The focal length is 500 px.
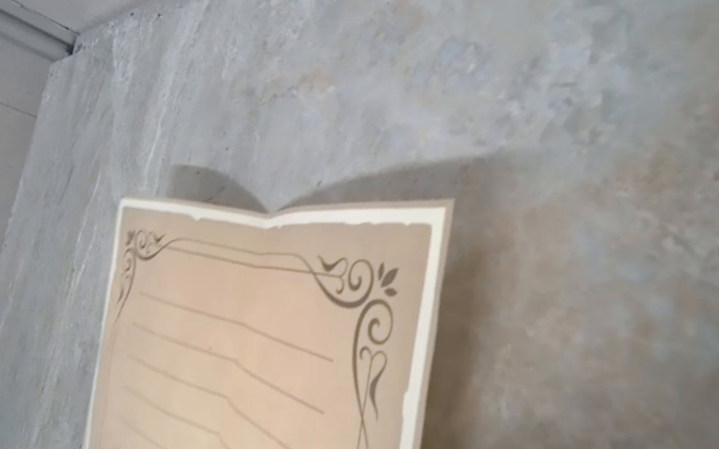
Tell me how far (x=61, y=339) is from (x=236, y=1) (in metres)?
0.22

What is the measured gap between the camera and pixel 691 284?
0.08 m

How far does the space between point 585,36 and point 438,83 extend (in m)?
0.04

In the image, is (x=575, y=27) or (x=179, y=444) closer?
(x=575, y=27)

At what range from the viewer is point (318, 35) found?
0.622 ft

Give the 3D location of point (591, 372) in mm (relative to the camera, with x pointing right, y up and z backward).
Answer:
(44, -26, -88)

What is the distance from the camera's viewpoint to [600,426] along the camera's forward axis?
8.4 cm

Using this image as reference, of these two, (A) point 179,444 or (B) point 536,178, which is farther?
(A) point 179,444

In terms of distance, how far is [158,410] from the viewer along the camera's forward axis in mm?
184

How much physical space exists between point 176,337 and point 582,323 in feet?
0.47

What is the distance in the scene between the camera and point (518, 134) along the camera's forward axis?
11.5 centimetres

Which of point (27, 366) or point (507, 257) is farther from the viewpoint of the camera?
point (27, 366)

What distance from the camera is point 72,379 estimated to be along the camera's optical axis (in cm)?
28.7

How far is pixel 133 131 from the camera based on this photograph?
31.1 centimetres

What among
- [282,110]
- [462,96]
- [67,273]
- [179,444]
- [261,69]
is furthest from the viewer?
[67,273]

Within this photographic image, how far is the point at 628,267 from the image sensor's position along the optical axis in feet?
0.29

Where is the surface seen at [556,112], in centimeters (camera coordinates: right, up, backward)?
(4.3, 2.2, -11.0)

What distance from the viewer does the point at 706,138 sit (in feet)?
0.28

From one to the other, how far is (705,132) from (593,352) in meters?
0.04

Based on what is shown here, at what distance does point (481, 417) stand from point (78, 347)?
10.66 inches

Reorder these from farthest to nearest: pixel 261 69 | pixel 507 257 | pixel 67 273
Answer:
pixel 67 273
pixel 261 69
pixel 507 257

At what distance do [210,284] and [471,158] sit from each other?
102 millimetres

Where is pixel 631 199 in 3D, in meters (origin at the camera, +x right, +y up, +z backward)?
(0.052, 0.004, -0.092)
